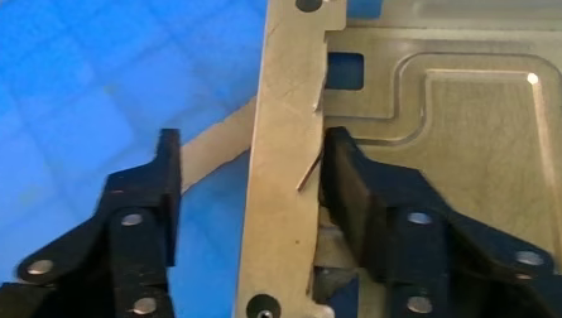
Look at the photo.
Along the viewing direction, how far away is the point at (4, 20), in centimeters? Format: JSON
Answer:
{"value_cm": 22.8}
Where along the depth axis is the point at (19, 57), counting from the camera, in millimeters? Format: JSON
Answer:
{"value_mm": 219}
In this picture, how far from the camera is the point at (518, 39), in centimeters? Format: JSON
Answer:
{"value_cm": 19.4}
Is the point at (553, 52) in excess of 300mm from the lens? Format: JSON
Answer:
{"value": false}
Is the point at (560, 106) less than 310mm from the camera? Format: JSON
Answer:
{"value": true}
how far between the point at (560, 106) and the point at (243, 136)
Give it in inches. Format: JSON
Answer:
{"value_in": 4.0}
